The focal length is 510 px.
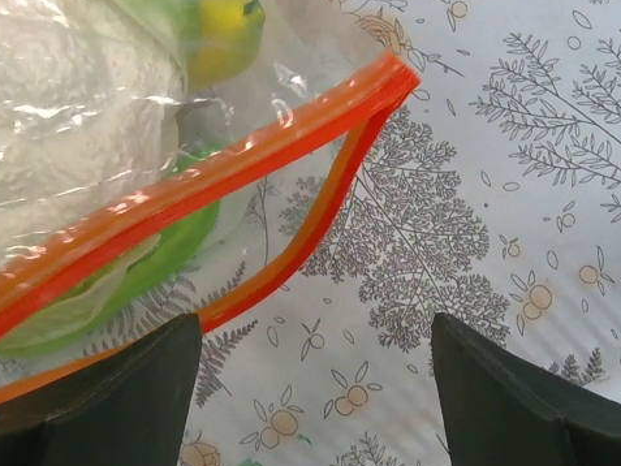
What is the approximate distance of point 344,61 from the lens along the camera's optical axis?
24.5cm

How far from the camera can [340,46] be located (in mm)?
246

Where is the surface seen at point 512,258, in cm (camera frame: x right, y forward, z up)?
(9.3, 23.4, -1.2)

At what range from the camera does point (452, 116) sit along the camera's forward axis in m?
0.240

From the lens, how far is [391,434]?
9.14 inches

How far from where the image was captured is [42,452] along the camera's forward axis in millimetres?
65

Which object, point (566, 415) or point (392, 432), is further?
point (392, 432)

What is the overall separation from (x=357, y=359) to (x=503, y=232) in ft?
0.294

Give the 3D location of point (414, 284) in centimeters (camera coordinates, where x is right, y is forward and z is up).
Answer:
(4.8, 23.6, -2.4)

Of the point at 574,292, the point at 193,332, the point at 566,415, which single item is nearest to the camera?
the point at 566,415

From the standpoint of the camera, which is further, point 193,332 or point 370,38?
point 370,38

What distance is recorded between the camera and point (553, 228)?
0.233m

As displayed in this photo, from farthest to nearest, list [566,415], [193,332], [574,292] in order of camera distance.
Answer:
[574,292] > [193,332] > [566,415]

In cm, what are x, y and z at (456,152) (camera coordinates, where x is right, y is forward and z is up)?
(6.8, 23.9, 3.7)

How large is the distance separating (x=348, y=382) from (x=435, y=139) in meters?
0.120

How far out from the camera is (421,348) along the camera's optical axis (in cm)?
23.4

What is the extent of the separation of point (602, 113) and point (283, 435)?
8.29 inches

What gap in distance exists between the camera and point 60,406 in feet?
0.264

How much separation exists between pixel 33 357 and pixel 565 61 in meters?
0.288

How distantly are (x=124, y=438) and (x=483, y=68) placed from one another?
220mm

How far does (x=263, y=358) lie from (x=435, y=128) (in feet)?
0.442

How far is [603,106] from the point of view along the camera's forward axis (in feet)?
0.773
